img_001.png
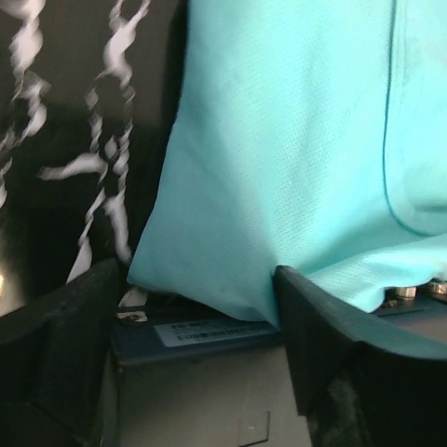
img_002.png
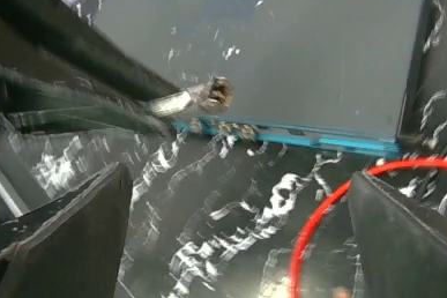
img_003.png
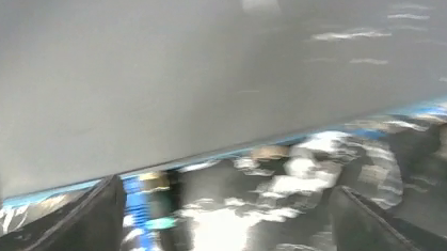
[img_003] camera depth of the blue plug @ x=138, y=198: 247 millimeters
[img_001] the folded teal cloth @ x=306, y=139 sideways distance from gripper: right: 41 millimeters
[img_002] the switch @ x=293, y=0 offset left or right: right: 62 millimeters
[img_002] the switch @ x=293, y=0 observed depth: 492 millimeters
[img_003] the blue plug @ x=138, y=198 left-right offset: left: 52 millimeters
